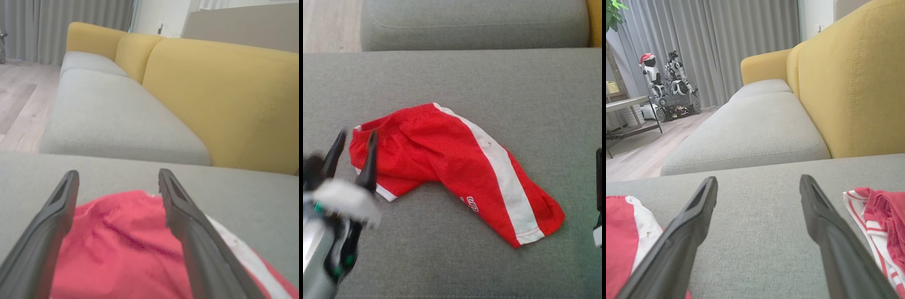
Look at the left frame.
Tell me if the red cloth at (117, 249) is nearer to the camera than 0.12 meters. no
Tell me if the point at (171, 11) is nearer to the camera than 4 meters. yes
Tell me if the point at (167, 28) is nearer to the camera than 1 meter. no
